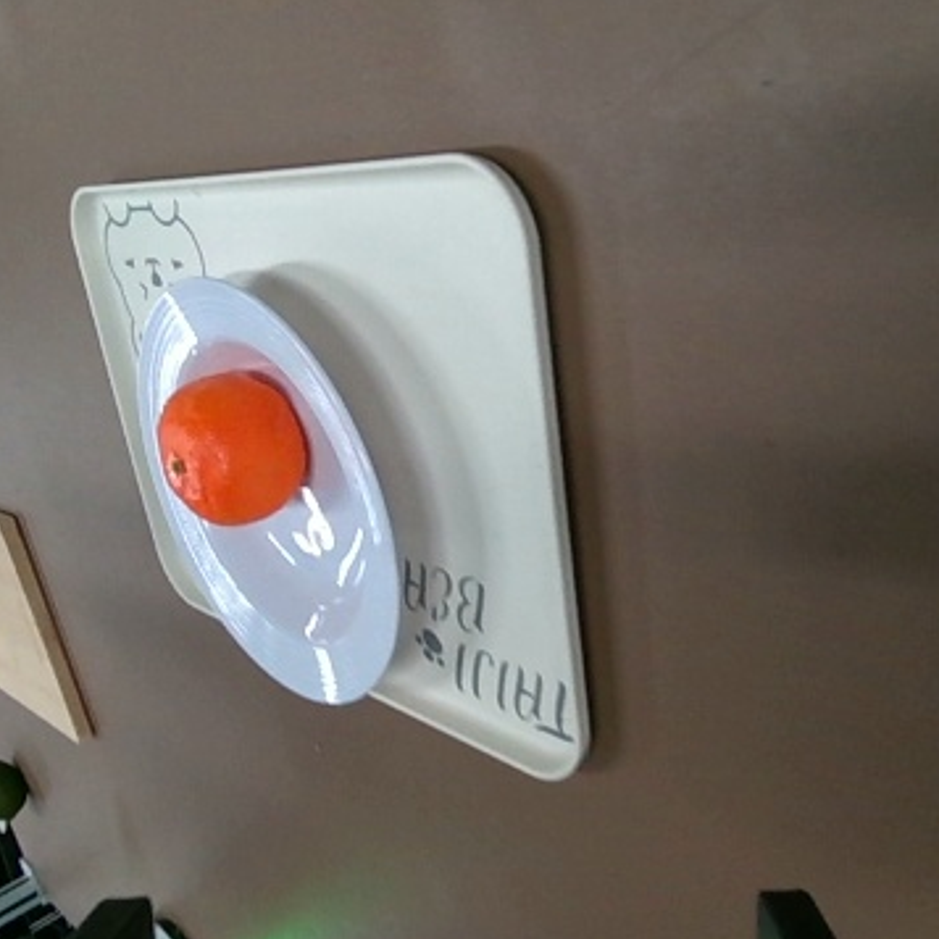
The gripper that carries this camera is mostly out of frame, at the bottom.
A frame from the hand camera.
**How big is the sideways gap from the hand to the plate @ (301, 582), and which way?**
Left: 0.107 m.

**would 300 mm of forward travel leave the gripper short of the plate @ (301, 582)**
Yes.

